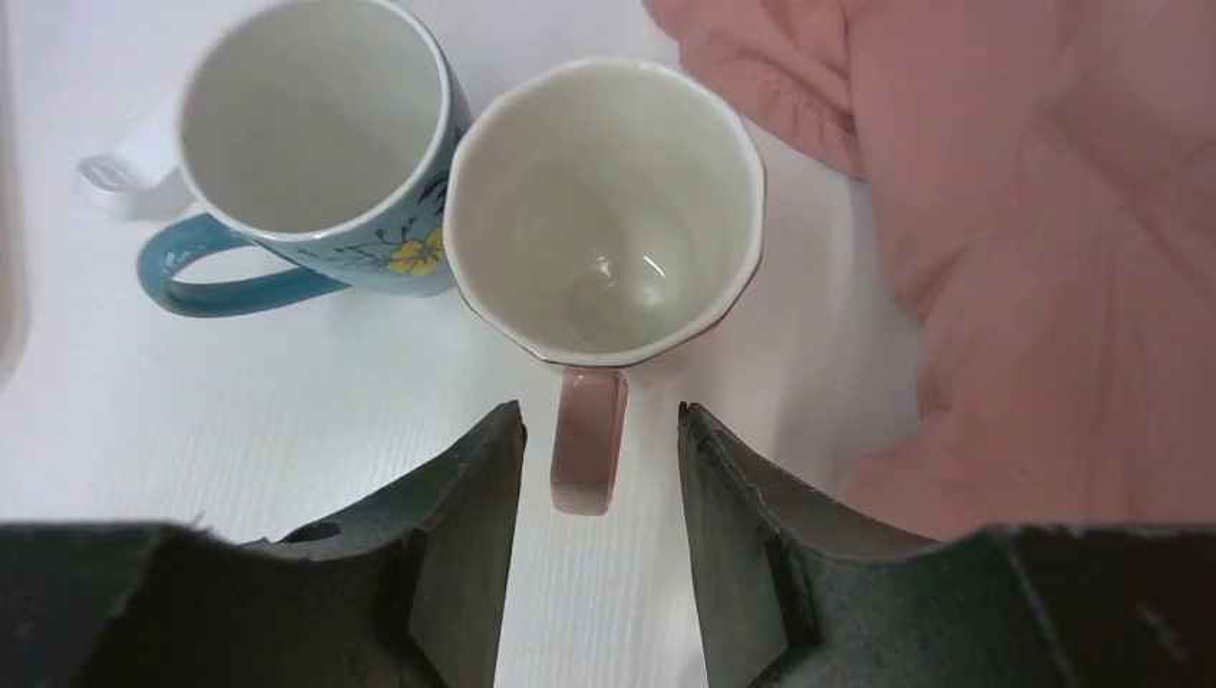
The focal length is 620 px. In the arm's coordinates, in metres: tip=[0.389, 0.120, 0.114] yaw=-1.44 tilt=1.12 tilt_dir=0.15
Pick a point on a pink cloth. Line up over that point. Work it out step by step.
Pink cloth: pixel (1015, 113)
Going straight down, the gripper lands at: (600, 419)
Offset right in the picture ≈ 0.124 m
Offset up in the picture ≈ 0.093 m
Picture right, in the arm's axes = (cos(yaw), sin(yaw)) = (cos(-1.44), sin(-1.44)) = (0.130, -0.991)
Picture up, in the arm's axes = (-sin(yaw), cos(yaw)) = (0.991, 0.130)
Move = offset right · picture right + offset up · picture up = 0.124 · (0.130, -0.991) + 0.093 · (0.991, 0.130) = (0.108, -0.111) m
New position = tip + move = (0.389, 0.120) + (0.108, -0.111) = (0.497, 0.009) m
Distance to move = √(0.108² + (-0.111)²) = 0.155 m
Lined up before moving (within 0.02 m)? 0.155 ≥ 0.02, so no
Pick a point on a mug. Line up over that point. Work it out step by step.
Mug: pixel (605, 187)
Going straight down, the gripper lands at: (600, 419)
Offset right in the picture ≈ 0.000 m
Offset up in the picture ≈ 0.077 m
Picture right, in the arm's axes = (cos(yaw), sin(yaw)) = (cos(-1.44), sin(-1.44)) = (0.130, -0.991)
Picture up, in the arm's axes = (-sin(yaw), cos(yaw)) = (0.991, 0.130)
Move = offset right · picture right + offset up · picture up = 0.000 · (0.130, -0.991) + 0.077 · (0.991, 0.130) = (0.076, 0.010) m
New position = tip + move = (0.389, 0.120) + (0.076, 0.010) = (0.465, 0.130) m
Distance to move = √(0.076² + 0.010²) = 0.077 m
Lined up before moving (within 0.02 m)? 0.077 ≥ 0.02, so no
